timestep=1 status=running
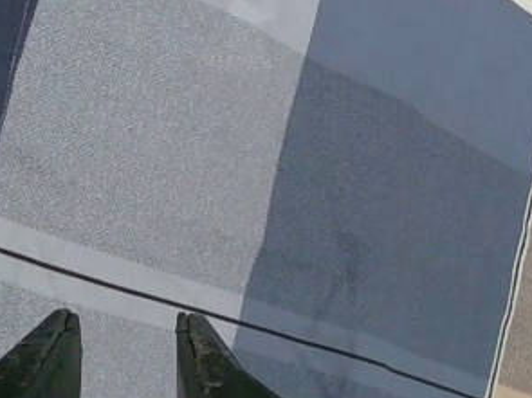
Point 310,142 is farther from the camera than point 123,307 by 71 mm.
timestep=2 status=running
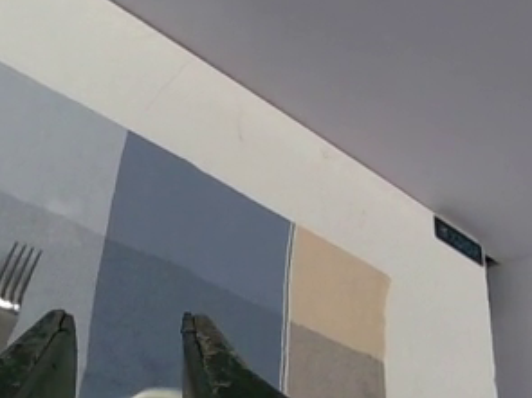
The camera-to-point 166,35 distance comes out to 721 mm.
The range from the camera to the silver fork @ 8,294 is 489 mm.
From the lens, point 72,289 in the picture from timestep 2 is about 529 mm away.
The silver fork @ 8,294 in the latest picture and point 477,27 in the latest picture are 490 mm apart.
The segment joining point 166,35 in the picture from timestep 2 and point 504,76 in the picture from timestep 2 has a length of 338 mm.
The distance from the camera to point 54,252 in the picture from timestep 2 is 530 mm.
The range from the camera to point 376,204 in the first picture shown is 447 mm.
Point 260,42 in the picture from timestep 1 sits 406 mm from the camera.
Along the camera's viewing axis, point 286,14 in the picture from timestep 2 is 698 mm out.
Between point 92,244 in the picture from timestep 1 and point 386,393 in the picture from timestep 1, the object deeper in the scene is point 386,393 in the picture from timestep 1.
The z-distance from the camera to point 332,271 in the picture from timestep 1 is 427 mm.
